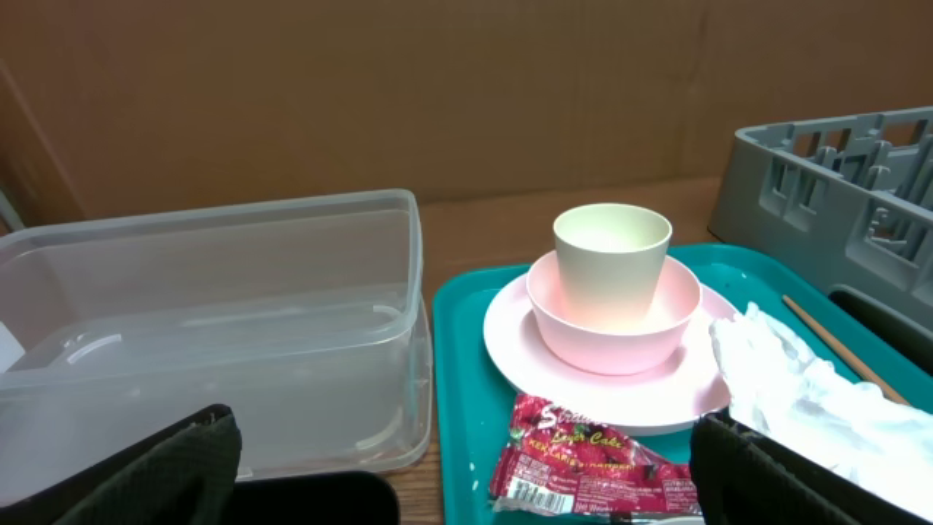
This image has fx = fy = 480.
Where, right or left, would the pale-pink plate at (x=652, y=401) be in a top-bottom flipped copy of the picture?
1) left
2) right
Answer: 2
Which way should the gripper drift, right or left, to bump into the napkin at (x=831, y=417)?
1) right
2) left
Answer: 1
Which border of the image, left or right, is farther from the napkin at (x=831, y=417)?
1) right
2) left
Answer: 2
